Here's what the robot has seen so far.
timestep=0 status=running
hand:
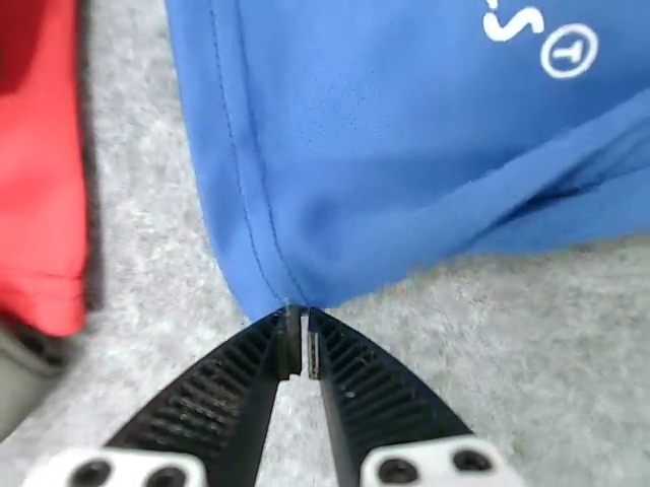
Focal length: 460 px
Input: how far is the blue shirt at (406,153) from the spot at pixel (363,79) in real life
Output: 0.9 inches
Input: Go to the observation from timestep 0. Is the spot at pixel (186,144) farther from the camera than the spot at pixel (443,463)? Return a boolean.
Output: True
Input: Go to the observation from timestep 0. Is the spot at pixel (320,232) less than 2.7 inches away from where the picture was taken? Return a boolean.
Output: False
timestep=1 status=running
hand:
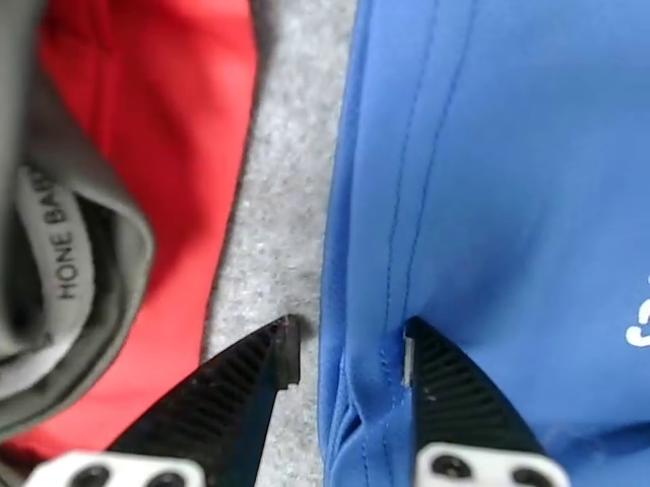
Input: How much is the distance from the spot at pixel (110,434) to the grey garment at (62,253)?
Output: 3.0 inches
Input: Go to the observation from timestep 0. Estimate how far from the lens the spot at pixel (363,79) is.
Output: 4.8 inches
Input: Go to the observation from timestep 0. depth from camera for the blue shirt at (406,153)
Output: 5.0 inches
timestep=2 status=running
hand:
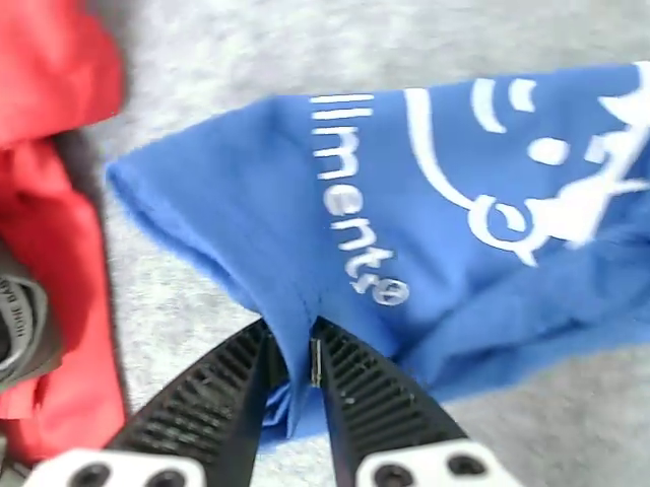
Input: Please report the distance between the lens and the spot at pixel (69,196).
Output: 7.2 inches
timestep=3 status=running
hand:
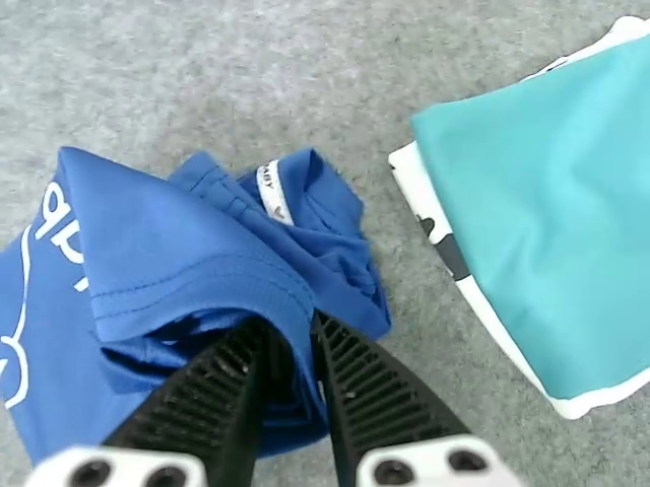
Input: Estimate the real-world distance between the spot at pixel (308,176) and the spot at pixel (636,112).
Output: 6.1 inches
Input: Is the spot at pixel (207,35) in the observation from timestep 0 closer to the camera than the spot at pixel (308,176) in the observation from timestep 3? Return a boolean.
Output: True
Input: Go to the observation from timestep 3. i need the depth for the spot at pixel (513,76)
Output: 9.7 inches
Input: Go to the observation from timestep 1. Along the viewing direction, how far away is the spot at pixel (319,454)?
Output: 5.9 inches
